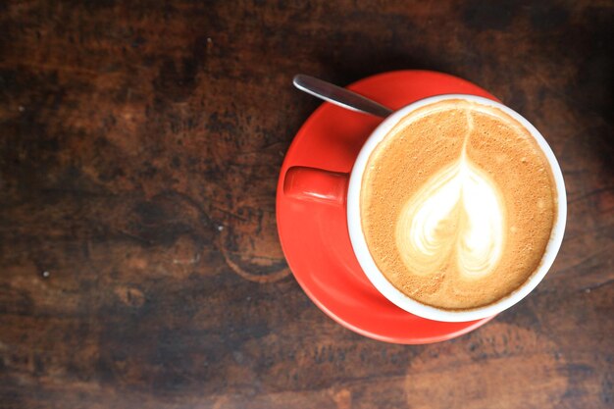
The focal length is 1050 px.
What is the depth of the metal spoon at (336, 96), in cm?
52.7
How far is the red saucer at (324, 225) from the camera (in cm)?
53.8
